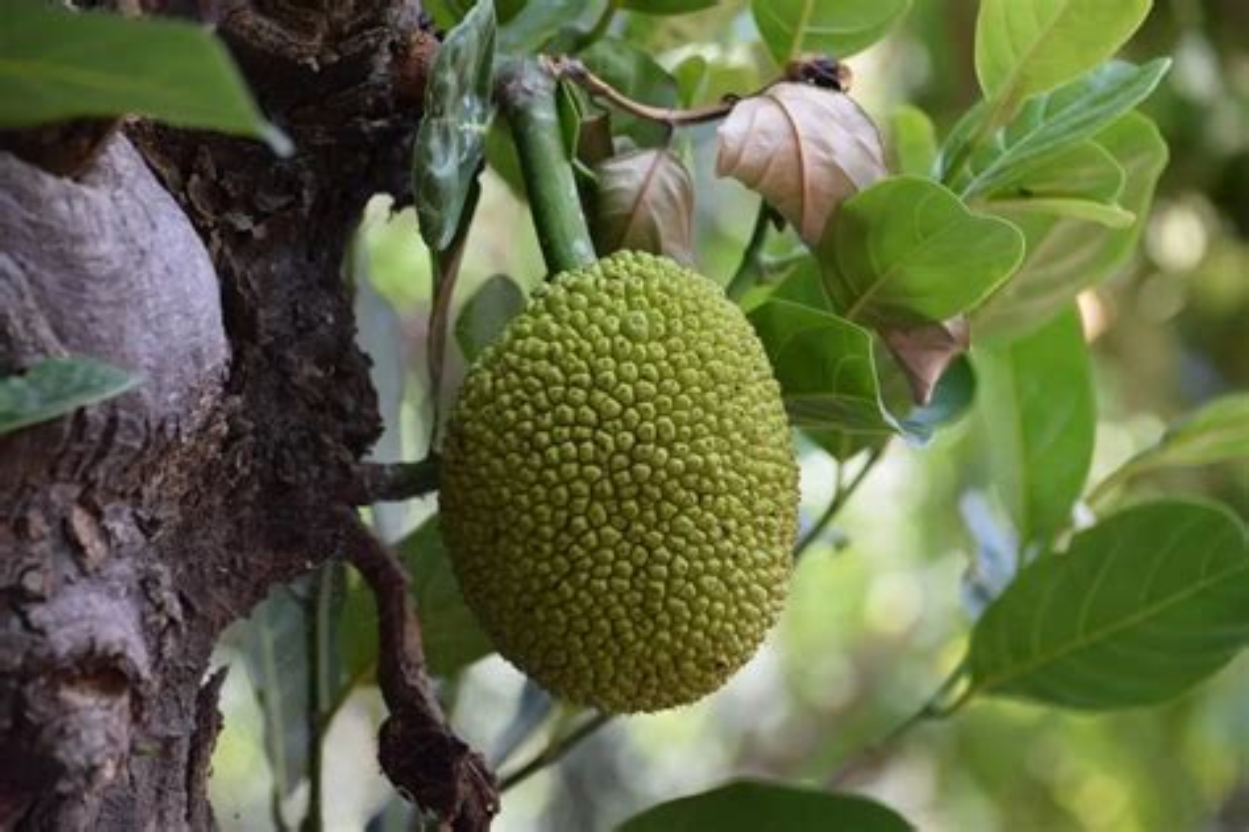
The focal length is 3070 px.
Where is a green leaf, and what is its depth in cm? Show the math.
Position in the image: (1039, 425)
Edges: (1036, 541), (1050, 322)
Size in pixels = sqrt((1050 - 1036)^2 + (541 - 322)^2) = 219 px
Actual size: about 13.5 cm
Depth = focal length * actual size / size in pixels = 3070 * 13.5 / 219 = 189.2 cm
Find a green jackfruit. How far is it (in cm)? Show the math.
Position in the image: (625, 485)
Edges: (620, 254), (625, 712)
Size in pixels = sqrt((625 - 620)^2 + (712 - 254)^2) = 458 px
Actual size: about 20.7 cm
Depth = focal length * actual size / size in pixels = 3070 * 20.7 / 458 = 138.8 cm
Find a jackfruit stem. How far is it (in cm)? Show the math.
Position in the image: (544, 164)
Edges: (517, 59), (573, 267)
Size in pixels = sqrt((573 - 517)^2 + (267 - 59)^2) = 215 px
Actual size: about 10.2 cm
Depth = focal length * actual size / size in pixels = 3070 * 10.2 / 215 = 145.6 cm
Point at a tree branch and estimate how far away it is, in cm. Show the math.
Position in the image: (391, 483)
Edges: (346, 491), (436, 475)
Size in pixels = sqrt((436 - 346)^2 + (491 - 475)^2) = 91 px
Actual size: about 4.3 cm
Depth = focal length * actual size / size in pixels = 3070 * 4.3 / 91 = 145.1 cm
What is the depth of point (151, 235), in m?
1.248
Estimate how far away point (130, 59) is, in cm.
106.2
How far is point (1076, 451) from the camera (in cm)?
188.0
